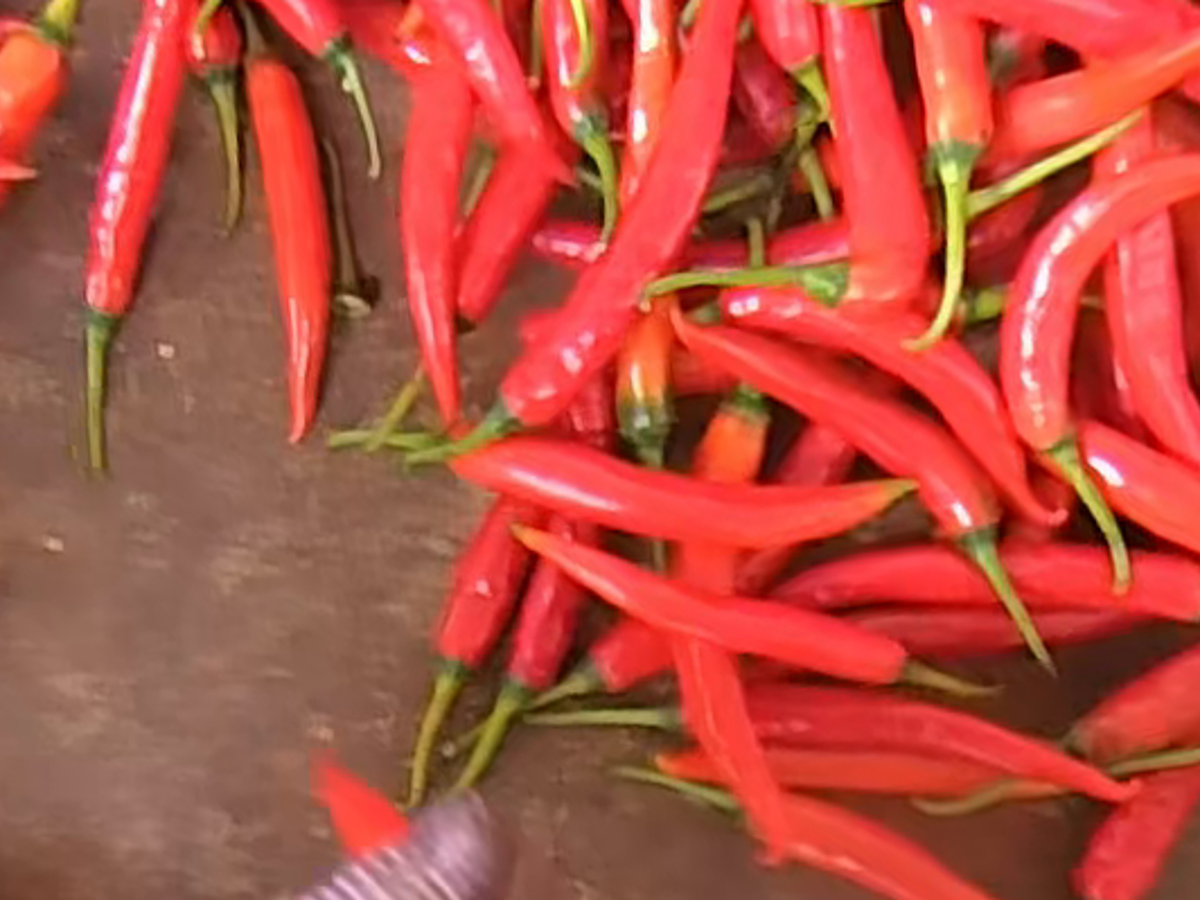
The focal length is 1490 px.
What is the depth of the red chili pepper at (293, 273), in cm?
41.6
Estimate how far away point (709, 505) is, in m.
0.381
